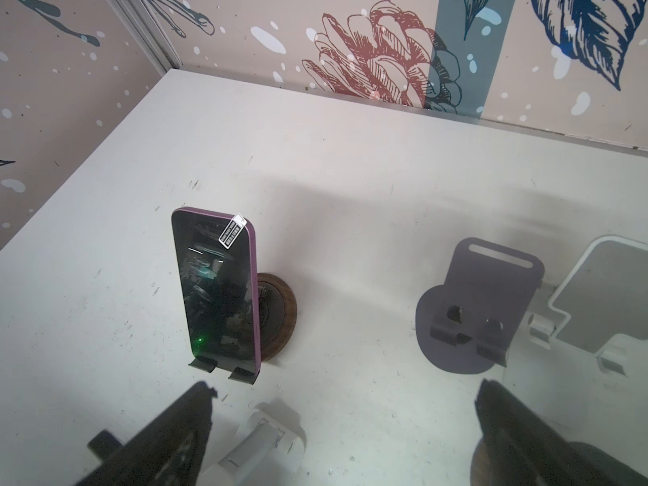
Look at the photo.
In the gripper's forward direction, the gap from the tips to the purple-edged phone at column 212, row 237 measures 13 centimeters.
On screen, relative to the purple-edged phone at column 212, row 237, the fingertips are lower.
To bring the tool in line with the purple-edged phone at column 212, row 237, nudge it left.
